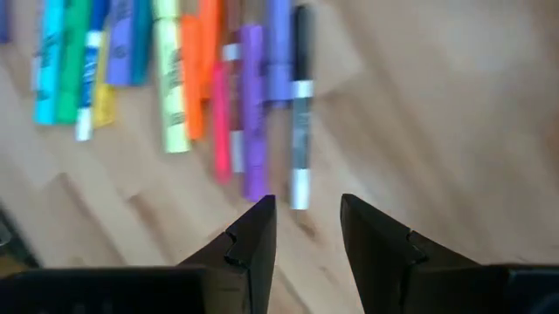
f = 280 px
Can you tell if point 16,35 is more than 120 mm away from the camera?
Yep
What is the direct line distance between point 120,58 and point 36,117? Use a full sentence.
Between point 120,58 and point 36,117, the distance is 99 mm.
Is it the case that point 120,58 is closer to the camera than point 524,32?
Nope
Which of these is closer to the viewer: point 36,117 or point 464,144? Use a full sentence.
When point 36,117 and point 464,144 are compared by distance to the camera, the closer is point 464,144.
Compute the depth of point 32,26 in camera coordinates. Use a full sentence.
The camera sees point 32,26 at a depth of 241 mm.
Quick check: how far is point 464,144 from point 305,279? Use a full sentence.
Measured in 3D, the distance from point 464,144 to point 305,279 is 151 mm.
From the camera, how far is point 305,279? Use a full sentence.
By my estimate, point 305,279 is 224 mm from the camera.
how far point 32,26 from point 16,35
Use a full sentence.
As the crow flies, point 32,26 to point 16,35 is 20 mm.
